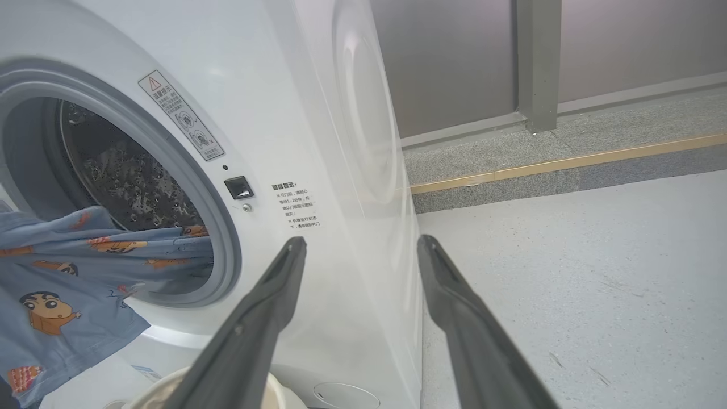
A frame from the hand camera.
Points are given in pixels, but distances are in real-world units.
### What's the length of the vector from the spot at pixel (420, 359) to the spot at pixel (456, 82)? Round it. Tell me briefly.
Looks like 90 centimeters.

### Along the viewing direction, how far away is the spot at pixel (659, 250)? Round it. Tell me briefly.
60 centimeters or so.

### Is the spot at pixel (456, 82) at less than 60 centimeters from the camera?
No

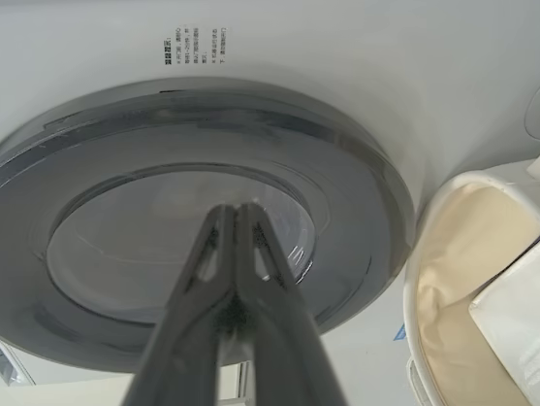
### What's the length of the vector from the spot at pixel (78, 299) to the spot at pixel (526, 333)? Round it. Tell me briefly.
Looks like 53 centimeters.

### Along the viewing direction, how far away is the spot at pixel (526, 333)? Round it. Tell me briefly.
57 centimeters or so.

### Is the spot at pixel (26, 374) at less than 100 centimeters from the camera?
Yes

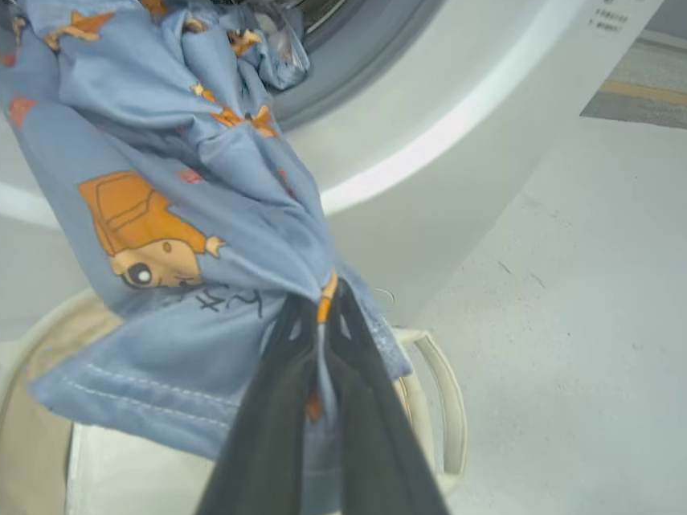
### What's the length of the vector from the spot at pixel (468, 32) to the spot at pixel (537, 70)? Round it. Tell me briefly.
Looks like 5 centimeters.

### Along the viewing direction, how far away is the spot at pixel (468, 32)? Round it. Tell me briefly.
25 centimeters or so.

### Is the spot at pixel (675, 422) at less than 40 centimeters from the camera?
No

